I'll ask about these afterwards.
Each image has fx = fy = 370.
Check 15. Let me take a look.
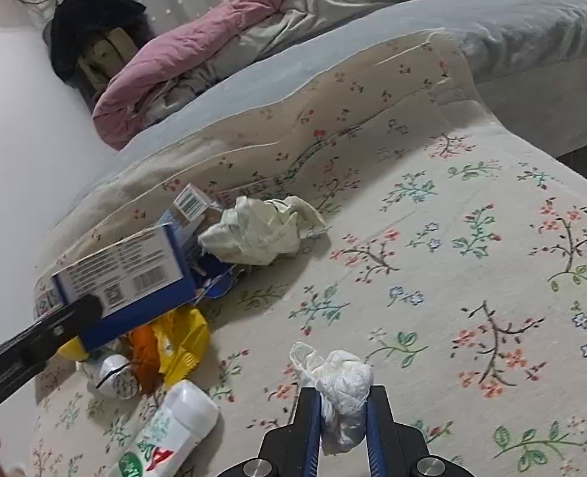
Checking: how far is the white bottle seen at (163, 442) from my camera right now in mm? 185
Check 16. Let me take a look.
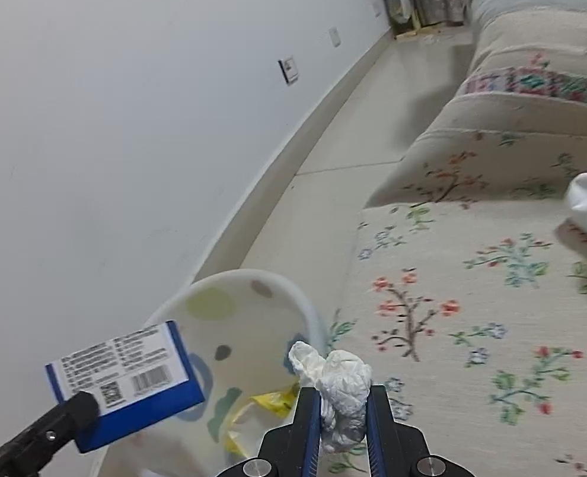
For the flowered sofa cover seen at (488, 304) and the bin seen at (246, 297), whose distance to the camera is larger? bin
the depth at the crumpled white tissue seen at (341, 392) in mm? 112
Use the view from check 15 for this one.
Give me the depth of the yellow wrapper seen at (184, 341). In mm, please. 244
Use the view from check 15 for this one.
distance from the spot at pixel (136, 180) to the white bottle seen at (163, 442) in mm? 248
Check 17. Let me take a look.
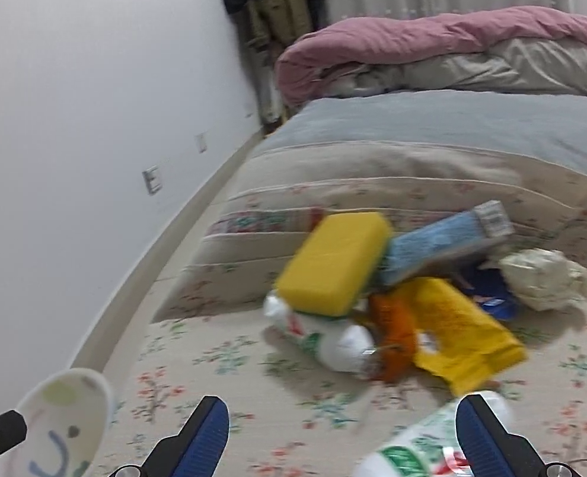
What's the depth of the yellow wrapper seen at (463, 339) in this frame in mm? 227
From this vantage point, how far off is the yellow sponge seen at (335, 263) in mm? 256
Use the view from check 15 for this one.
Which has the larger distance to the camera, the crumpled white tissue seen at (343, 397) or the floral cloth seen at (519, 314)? floral cloth
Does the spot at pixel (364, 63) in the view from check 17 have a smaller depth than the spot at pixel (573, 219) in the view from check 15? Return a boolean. false
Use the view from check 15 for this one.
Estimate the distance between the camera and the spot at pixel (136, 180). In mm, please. 340
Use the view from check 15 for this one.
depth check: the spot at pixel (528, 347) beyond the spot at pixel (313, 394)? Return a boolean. true
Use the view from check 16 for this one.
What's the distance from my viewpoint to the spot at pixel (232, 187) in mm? 881
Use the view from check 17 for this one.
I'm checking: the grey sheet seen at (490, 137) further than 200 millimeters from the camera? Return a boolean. true
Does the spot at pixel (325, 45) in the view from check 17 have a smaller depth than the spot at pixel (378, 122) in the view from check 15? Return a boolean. false
